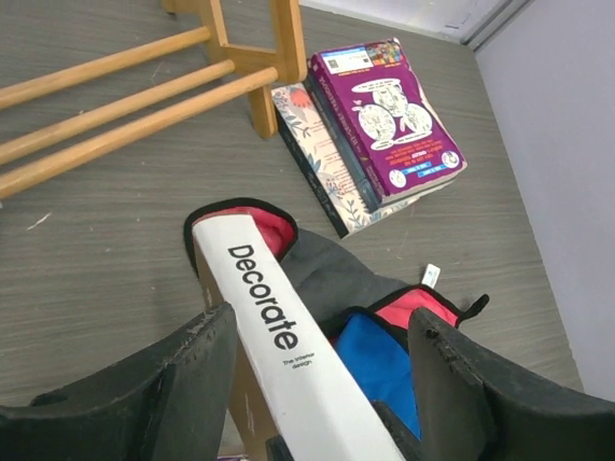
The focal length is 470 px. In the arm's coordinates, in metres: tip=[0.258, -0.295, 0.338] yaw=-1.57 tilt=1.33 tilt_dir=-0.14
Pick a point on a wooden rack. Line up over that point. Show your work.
Wooden rack: pixel (266, 65)
Going straight down, the gripper lands at: (147, 413)
Gap right in the image: about 0.050 m
Gap up in the image: about 0.339 m
Image right, in the arm's axes = (cos(yaw), sin(yaw)) = (cos(-1.57), sin(-1.57)) = (0.001, -1.000)
Image up, in the arm's axes = (-sin(yaw), cos(yaw)) = (1.000, 0.001)
Move = gap right * image right + gap up * image up = 0.050 * (0.001, -1.000) + 0.339 * (1.000, 0.001) = (0.339, -0.050) m
Goal = tip + move = (0.258, -0.295) + (0.339, -0.050) = (0.597, -0.345) m
Distance to move = sqrt(0.339^2 + (-0.050)^2) = 0.343 m
Lined up to begin with (within 0.02 m)? 0.343 >= 0.02, so no
